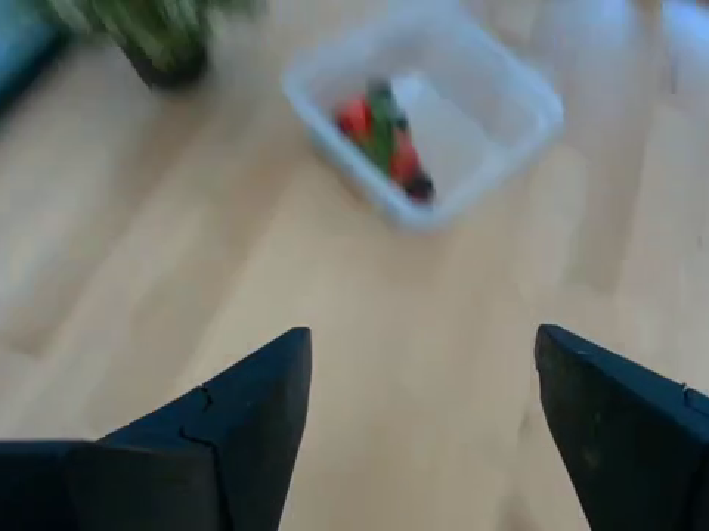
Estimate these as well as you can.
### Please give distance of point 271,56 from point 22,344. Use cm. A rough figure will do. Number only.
32

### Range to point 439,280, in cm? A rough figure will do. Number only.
38

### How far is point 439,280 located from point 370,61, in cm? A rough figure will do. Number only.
22

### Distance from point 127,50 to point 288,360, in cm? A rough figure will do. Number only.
37

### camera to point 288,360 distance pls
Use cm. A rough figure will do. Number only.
9

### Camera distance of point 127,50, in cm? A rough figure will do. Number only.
37

